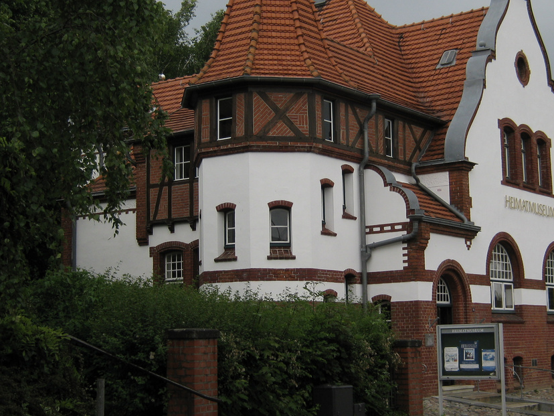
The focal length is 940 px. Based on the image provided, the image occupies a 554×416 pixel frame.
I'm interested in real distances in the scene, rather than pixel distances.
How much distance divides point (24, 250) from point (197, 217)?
18.2m

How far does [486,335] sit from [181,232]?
496 inches

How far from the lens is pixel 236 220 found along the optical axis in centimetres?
2300

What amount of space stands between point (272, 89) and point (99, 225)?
373 inches

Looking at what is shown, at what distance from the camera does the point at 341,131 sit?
79.7 feet

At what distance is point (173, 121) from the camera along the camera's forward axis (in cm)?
2878

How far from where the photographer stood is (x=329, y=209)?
23.9 m

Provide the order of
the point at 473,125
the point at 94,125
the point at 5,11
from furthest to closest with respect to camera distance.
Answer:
the point at 473,125 → the point at 5,11 → the point at 94,125

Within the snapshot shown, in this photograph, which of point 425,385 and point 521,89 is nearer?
point 425,385

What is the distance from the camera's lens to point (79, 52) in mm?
8248

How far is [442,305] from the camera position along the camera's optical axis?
25.6m

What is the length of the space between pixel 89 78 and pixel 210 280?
15.3 metres

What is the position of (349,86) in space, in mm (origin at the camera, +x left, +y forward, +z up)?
(-1864, 24098, 3110)

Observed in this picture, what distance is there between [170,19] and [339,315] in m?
27.8

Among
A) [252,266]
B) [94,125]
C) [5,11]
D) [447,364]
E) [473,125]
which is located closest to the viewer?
[94,125]

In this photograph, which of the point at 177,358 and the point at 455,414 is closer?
the point at 177,358

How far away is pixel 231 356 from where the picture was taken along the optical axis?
10.9 meters

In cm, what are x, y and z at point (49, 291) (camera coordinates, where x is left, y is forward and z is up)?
(359, 1508, -131)

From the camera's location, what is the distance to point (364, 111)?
25156mm

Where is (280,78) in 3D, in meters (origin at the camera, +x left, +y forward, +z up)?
(-0.09, 22.97, 3.15)

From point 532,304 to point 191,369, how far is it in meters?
20.6

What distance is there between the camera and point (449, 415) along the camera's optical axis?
19072 millimetres
